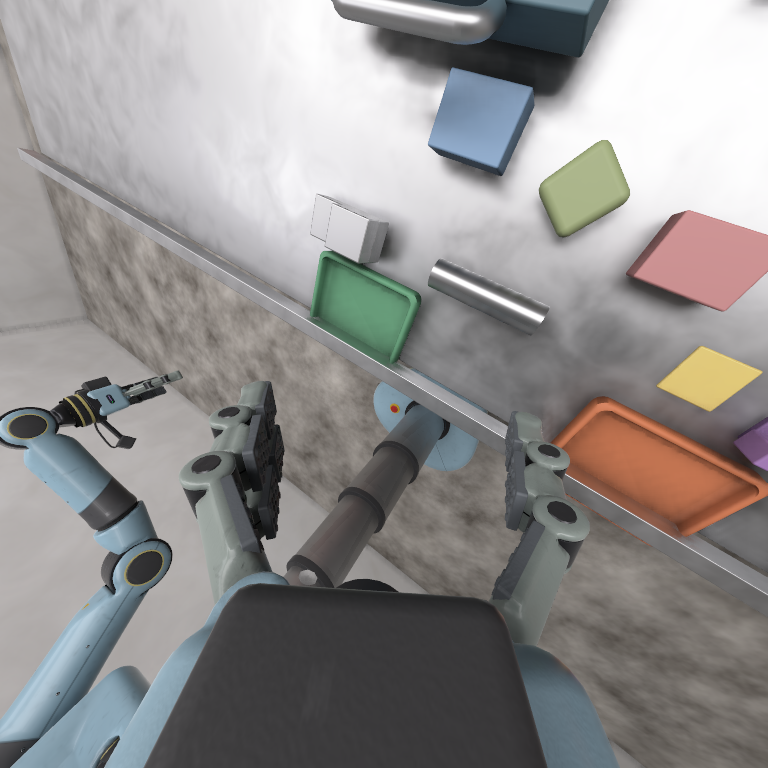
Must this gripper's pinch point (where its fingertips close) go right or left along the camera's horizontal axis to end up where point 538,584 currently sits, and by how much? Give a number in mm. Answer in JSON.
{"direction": "right", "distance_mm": 35}

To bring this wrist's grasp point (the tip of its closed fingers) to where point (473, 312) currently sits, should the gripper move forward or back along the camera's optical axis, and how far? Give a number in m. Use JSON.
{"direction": "forward", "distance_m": 0.199}

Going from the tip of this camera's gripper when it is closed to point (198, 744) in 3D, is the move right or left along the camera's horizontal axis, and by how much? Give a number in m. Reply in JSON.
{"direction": "left", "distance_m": 0.018}

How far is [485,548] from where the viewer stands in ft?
5.311

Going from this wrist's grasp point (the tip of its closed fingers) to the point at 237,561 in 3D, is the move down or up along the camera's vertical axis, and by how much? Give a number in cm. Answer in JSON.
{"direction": "down", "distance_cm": 2.0}

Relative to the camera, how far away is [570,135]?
24.7 cm

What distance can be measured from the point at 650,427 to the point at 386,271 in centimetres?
34.6

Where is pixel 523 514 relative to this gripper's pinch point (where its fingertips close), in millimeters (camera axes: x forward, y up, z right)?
(-49, -25, 45)

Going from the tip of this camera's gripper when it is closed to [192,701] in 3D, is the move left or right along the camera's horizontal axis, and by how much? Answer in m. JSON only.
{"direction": "left", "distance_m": 0.020}

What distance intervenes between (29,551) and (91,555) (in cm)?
30.0

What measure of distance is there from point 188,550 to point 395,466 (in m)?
1.862

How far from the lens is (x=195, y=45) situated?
0.384 m

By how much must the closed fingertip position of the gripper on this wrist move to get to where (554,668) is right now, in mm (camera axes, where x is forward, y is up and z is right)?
(-103, -23, 22)

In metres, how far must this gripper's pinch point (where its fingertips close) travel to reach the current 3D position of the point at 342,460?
1.897

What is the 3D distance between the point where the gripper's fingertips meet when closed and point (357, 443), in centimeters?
170.6

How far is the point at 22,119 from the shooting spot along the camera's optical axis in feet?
7.258

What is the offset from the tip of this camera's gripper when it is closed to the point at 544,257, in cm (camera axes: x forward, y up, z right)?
(14.4, 15.2, 16.4)

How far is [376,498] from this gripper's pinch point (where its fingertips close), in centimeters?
63.5

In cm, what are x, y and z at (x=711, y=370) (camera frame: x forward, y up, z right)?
(25.8, 1.3, 30.6)

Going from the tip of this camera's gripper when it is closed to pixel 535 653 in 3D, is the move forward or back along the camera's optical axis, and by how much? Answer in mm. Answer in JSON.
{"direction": "back", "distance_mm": 101}
